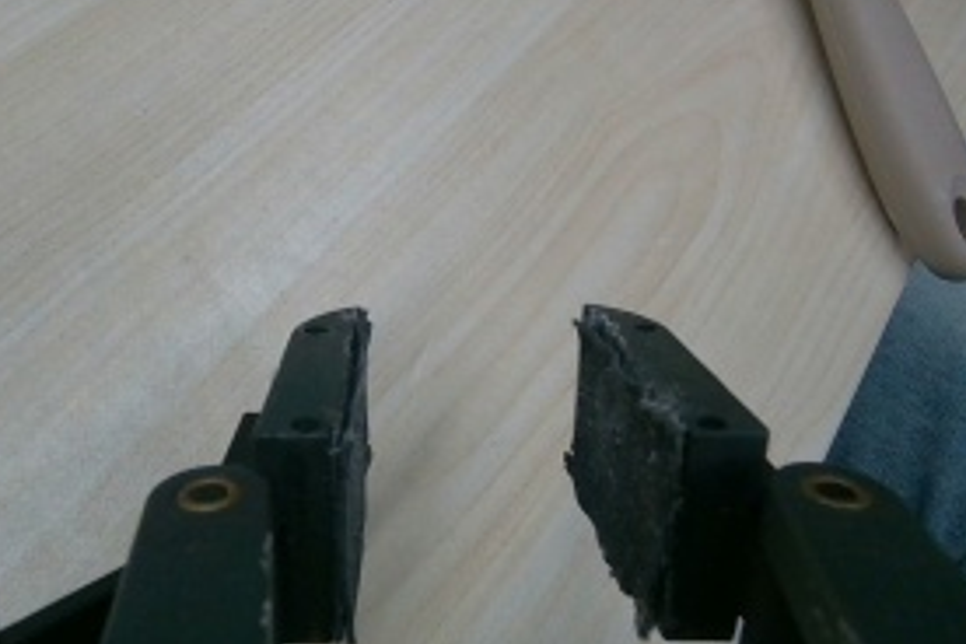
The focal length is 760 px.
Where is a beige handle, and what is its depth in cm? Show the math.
Location: (911, 141)
Edge pixels: (846, 98), (927, 65)
Size in the image = √((927 − 846)² + (98 − 65)²) = 87 px
True size ≈ 2.4 cm
Depth = focal length × true size ÷ size in the image = 760 × 2.4 ÷ 87 = 21.0 cm
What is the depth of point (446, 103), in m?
0.182
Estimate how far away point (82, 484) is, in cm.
13.1
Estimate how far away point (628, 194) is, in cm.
18.2
